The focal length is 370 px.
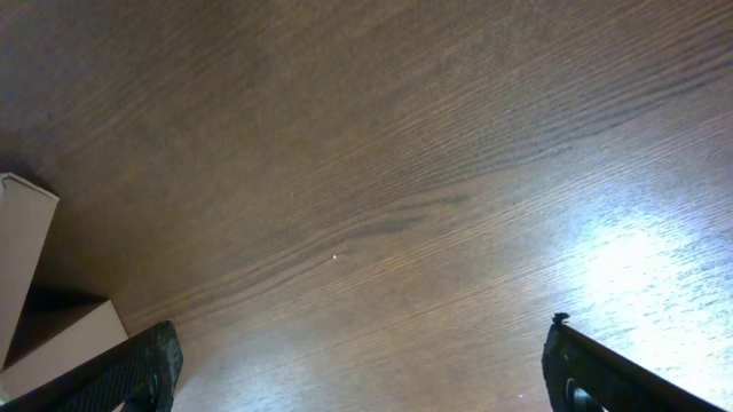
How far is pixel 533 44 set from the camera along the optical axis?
236mm

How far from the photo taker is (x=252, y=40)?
0.848 feet

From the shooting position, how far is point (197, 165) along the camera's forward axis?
292 millimetres

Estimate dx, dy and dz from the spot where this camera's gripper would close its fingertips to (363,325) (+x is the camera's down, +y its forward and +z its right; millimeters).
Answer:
(68, 220, 1)

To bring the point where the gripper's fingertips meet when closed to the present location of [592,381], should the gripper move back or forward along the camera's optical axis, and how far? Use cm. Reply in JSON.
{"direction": "back", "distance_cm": 2.0}

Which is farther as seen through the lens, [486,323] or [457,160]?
[486,323]

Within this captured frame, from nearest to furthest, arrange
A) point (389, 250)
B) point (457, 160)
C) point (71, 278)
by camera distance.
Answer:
point (457, 160) < point (389, 250) < point (71, 278)

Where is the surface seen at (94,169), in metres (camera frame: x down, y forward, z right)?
(-0.029, 0.306, -0.223)

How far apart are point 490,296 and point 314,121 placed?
191 mm

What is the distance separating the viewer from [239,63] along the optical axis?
0.868ft

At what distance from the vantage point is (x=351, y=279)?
304 millimetres

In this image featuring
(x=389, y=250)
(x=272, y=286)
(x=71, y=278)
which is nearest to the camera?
(x=389, y=250)

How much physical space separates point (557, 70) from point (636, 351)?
0.747ft

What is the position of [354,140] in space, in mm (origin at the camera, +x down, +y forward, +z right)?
(-47, 270, -6)

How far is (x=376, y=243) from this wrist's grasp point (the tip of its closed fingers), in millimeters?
197

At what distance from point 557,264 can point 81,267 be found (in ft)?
1.338

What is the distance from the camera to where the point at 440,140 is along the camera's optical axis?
0.261 meters

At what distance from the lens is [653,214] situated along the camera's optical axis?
0.843 ft

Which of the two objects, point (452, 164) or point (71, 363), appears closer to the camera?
point (452, 164)

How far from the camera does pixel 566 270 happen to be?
27.7 centimetres

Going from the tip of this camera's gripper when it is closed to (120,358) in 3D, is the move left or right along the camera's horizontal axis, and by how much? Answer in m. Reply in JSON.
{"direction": "left", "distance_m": 0.048}

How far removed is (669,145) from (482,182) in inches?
4.77

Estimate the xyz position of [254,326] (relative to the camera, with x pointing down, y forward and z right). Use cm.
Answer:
(10.9, 33.1, -9.7)

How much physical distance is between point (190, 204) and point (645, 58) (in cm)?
33.8

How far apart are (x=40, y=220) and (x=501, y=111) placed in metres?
0.362

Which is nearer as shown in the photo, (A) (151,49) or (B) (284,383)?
(A) (151,49)

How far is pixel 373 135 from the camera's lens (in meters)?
0.267
